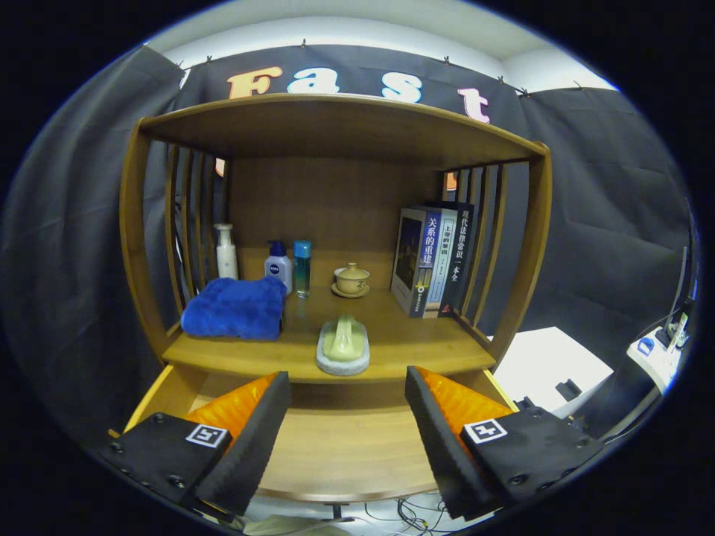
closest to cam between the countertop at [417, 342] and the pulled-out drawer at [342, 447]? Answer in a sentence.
The nearer to the camera, of the countertop at [417, 342] and the pulled-out drawer at [342, 447], is the pulled-out drawer.
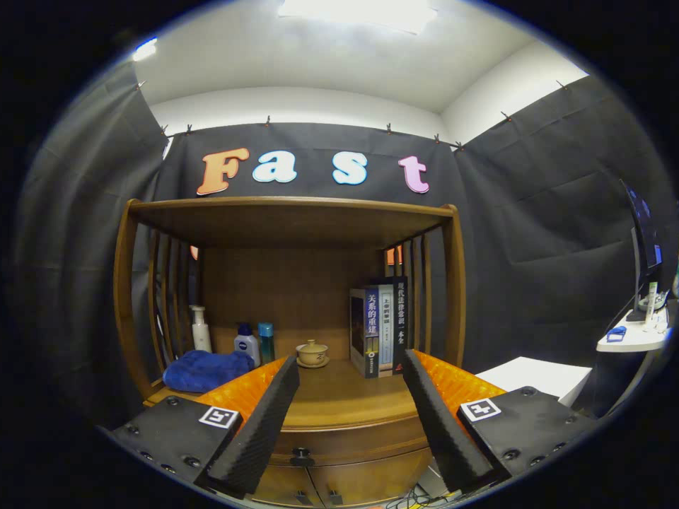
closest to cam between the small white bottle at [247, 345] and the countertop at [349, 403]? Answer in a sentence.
The nearer to the camera, of the small white bottle at [247, 345] and the countertop at [349, 403], is the countertop.
